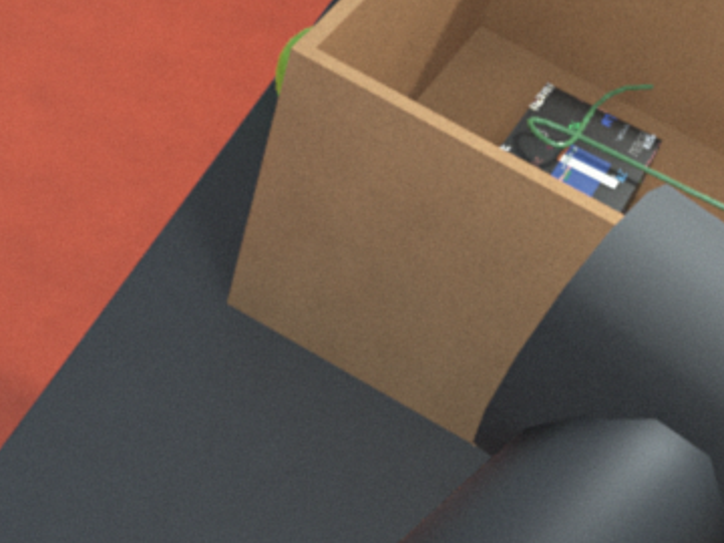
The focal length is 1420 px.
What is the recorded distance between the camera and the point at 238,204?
39.16 inches

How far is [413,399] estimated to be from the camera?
90.4cm

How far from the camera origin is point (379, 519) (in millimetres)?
851

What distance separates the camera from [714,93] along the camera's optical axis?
1.121m

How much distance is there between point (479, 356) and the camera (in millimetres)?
852

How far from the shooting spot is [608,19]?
1.127 m

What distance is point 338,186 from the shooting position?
82.0 cm

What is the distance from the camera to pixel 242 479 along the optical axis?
84.8 cm

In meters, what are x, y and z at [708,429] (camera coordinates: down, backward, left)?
(0.036, -0.319, -0.079)

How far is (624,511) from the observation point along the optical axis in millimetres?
311
